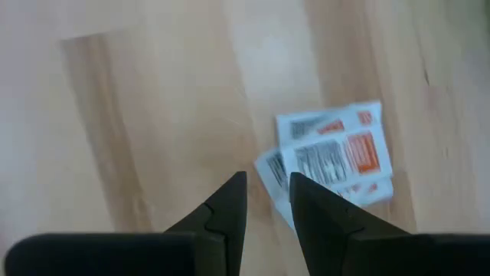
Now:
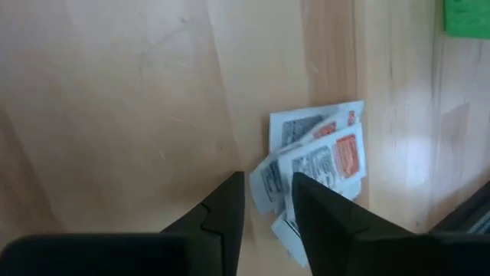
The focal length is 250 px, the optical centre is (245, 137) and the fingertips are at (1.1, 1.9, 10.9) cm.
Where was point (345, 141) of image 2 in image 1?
[359, 138]
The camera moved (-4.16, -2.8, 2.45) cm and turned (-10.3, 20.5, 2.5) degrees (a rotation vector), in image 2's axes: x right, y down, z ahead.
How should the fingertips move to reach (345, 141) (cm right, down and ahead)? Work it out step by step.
Match in image 1: (359, 138)
Lens distortion: small
Without the rotation = (359, 138) rotated by (10.3, -20.5, -2.5) degrees = (262, 91)
Shift in x = 262 - 345 = -83 px
Pixels from centre = 262 - 245 = 17 px
Depth = (focal length * move right - pixels from centre * move ahead) / shift = (250 * (-4.16) - 17 * 2.45) / (-83) = (-1040 - 41.65) / (-83) = -1081.65 / (-83) = 13.0 cm
Right of the camera = (x - centre x) * depth / focal length = (345 - 245) * 13.0 / 250 = 5.2 cm
Down from the camera = (y - centre y) * depth / focal length = (141 - 137) * 13.0 / 250 = 0.2 cm
Offset = (right, down, depth) - fingertips = (5.2, 0.2, 13.0) - (1.1, 1.9, 10.9) = (4.1, -1.7, 2.1) cm
Between the fingers? no
